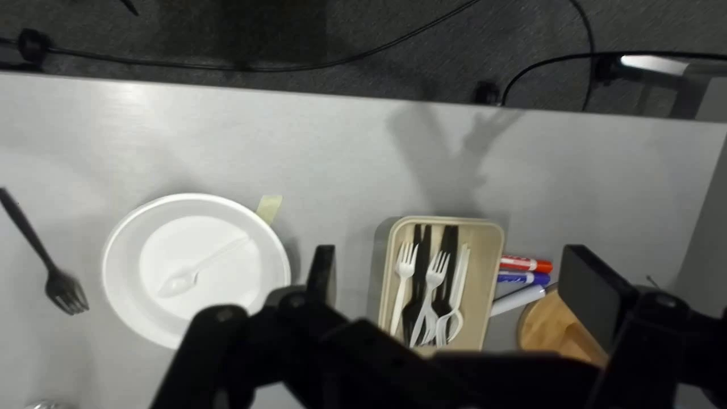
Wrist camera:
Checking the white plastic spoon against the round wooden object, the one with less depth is the white plastic spoon.
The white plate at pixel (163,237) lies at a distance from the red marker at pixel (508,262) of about 0.454 m.
